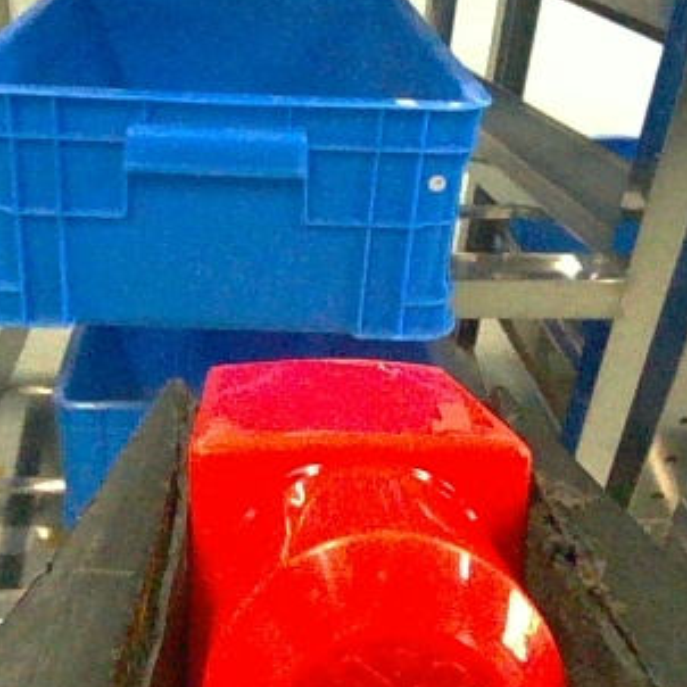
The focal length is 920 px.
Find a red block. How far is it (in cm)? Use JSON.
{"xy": [360, 494], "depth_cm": 7.7}
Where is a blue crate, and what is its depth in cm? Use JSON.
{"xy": [208, 153], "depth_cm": 52.6}
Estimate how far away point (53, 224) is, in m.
0.565
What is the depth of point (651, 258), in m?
0.709
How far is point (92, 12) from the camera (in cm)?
90.9
